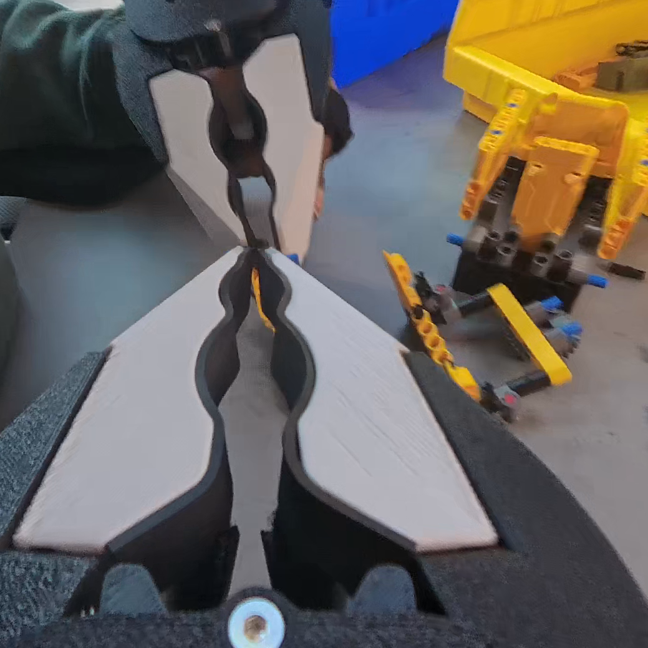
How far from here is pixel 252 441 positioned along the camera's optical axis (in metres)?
0.219

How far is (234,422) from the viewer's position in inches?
8.86

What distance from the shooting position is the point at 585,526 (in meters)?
0.072

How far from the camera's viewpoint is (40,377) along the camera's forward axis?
0.771ft

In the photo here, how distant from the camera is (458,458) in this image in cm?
7.9

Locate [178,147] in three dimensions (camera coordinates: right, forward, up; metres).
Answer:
(-0.059, 0.192, 0.071)

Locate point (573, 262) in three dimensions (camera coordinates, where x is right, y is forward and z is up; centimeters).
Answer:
(11.4, 25.2, 3.0)

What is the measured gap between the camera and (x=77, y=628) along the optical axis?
0.050 metres

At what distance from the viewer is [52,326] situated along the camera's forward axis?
257 mm

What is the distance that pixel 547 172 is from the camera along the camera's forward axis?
0.235 meters

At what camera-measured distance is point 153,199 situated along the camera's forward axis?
13.18 inches

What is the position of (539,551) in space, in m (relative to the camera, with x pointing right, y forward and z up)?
(0.026, 0.068, -0.028)
